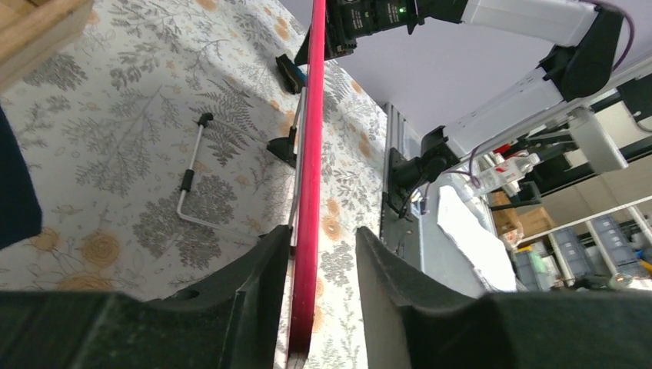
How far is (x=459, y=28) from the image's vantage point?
807 millimetres

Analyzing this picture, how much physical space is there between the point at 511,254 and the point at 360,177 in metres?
3.94

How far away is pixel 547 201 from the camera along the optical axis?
13.572 ft

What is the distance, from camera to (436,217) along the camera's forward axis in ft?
2.67

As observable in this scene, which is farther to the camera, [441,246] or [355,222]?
[441,246]

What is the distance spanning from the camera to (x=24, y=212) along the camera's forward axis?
0.546 feet

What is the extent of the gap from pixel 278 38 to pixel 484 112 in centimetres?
43.0

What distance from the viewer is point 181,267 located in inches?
12.63

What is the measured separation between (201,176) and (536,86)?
554mm

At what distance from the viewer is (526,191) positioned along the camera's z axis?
201.4cm

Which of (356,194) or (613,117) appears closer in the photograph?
(356,194)

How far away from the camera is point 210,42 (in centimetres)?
51.1

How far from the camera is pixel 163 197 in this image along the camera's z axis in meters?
0.34

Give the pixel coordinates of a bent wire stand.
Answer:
(188, 181)

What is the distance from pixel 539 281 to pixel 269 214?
3849 mm

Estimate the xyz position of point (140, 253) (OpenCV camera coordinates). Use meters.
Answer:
(-0.171, 0.061, 0.301)

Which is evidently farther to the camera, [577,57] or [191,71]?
[577,57]

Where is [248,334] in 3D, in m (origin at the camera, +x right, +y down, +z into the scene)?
(-0.018, 0.033, 0.073)
